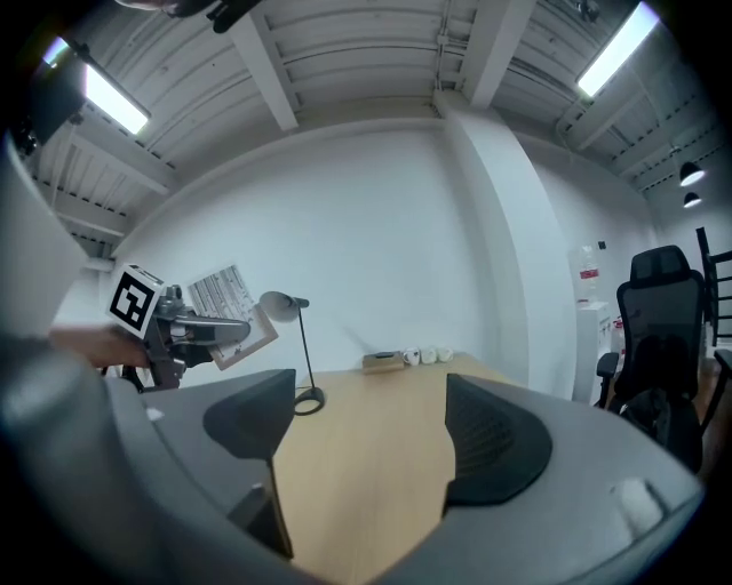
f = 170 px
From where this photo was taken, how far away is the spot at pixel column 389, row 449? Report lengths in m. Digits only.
0.346
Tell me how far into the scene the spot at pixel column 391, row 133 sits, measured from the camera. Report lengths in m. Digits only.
1.132
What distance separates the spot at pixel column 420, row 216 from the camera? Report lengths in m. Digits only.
1.068
